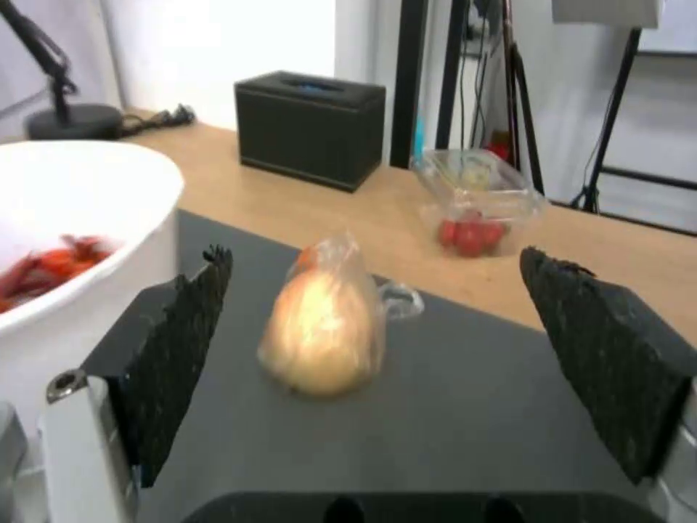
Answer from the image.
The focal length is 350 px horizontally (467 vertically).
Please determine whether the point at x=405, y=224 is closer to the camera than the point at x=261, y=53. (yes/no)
Yes.
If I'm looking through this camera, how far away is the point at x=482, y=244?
Roughly 39.5cm.
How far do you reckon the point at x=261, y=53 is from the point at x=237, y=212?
Roughly 29.7cm.
